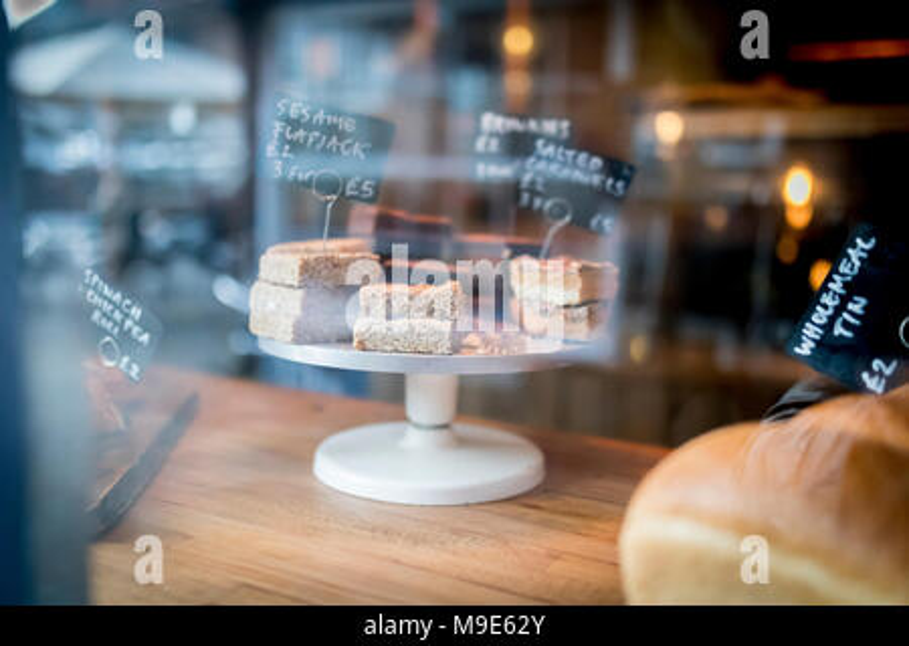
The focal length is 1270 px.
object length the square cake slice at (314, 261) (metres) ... 0.10
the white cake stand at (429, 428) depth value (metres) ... 1.08
